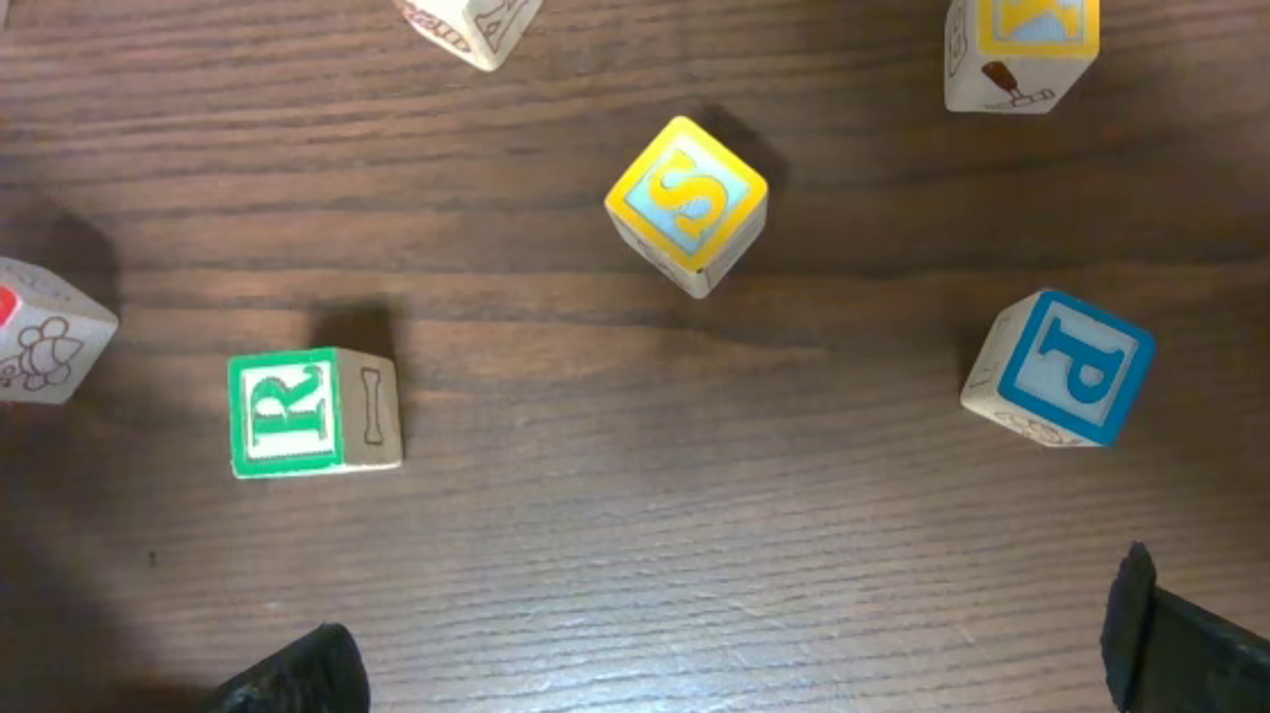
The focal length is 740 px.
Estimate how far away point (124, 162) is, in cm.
21.6
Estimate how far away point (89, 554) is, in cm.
20.8
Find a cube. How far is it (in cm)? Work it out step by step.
Position in the image: (310, 397)
Edges: (310, 352), (318, 472)
Span in the image = √((318 − 310)² + (472 − 352)²) = 120 px
True span ≈ 2.9 cm
Distance = focal length × true span ÷ span in the image = 740 × 2.9 ÷ 120 = 17.9 cm
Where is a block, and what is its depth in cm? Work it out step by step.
Position in the image: (690, 197)
Edges: (647, 257), (733, 156)
Span in the image = √((733 − 647)² + (257 − 156)²) = 133 px
True span ≈ 3.2 cm
Distance = focal length × true span ÷ span in the image = 740 × 3.2 ÷ 133 = 17.8 cm
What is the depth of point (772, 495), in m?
0.204
